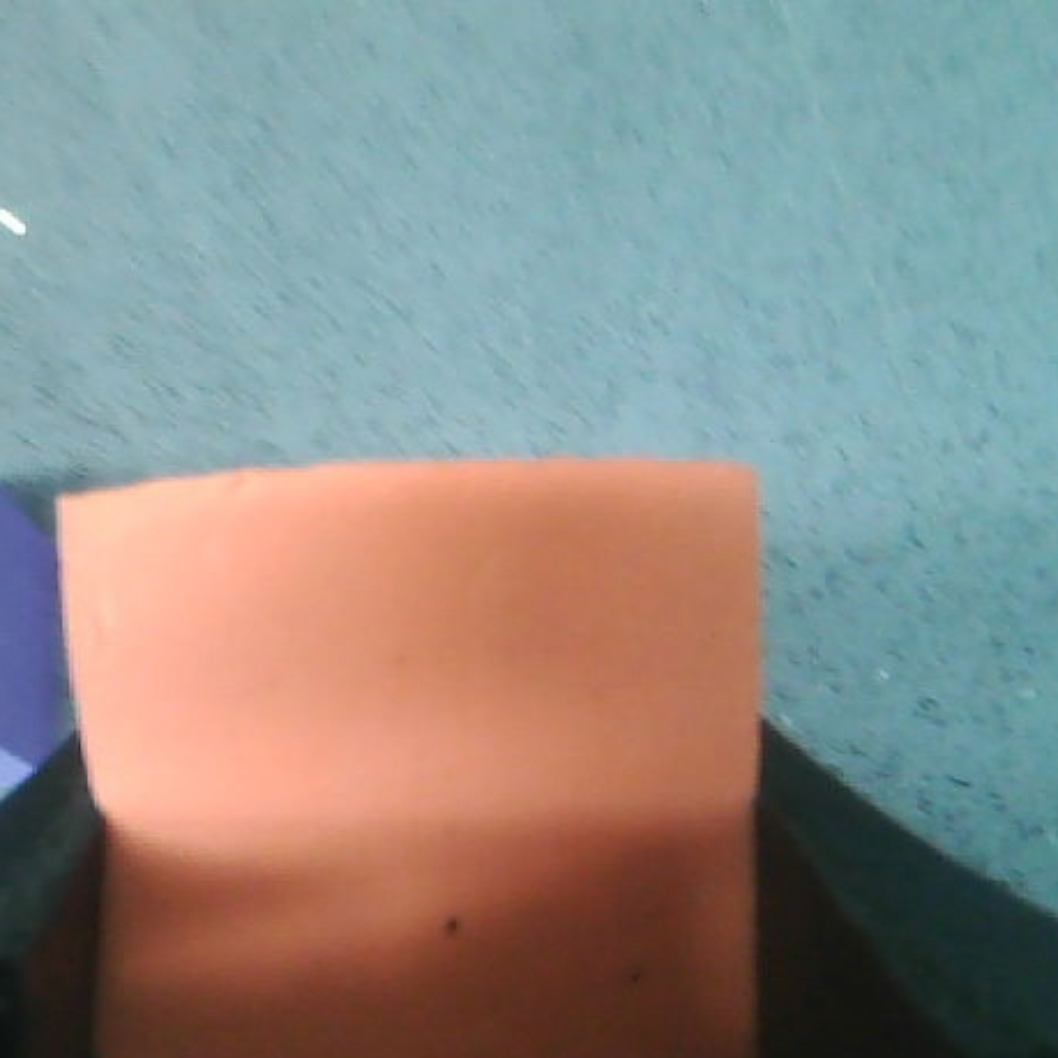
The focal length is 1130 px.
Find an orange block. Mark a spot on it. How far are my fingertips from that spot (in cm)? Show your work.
Where the fingertips would meet: pixel (417, 829), depth ≈ 11.6 cm
Orange block: pixel (422, 715), depth ≈ 9.1 cm
Forward = object depth − fingertip depth = 9.1 − 11.6 = -2.5 cm
Right of the fingertips ≈ 0.1 cm
Down from the fingertips ≈ -1.6 cm
Straight-line distance = √(forward² + right² + down²) = √((-2.5)² + 0.1² + (-1.6)²) = 3.0 cm
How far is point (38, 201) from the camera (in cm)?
34.4
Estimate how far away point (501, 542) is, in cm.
9.3
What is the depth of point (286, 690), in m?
0.09
